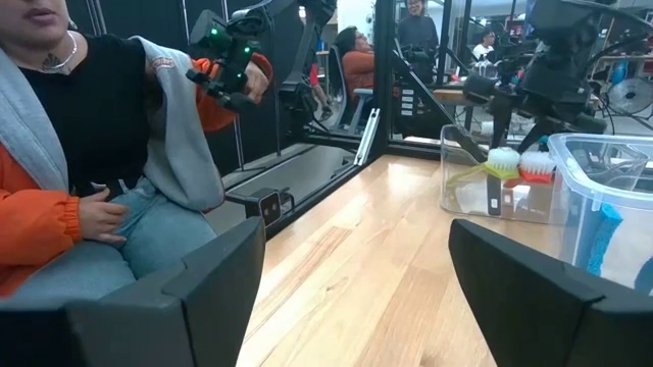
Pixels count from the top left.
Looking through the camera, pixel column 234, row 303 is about 81 millimeters away.
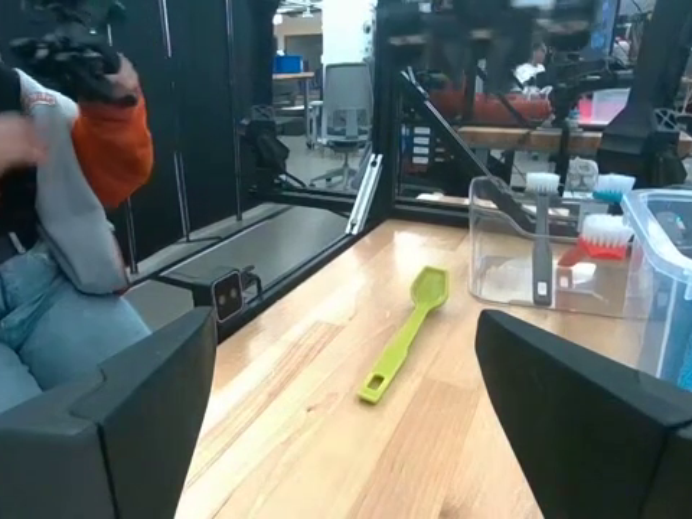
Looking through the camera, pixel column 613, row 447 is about 69 millimeters away.
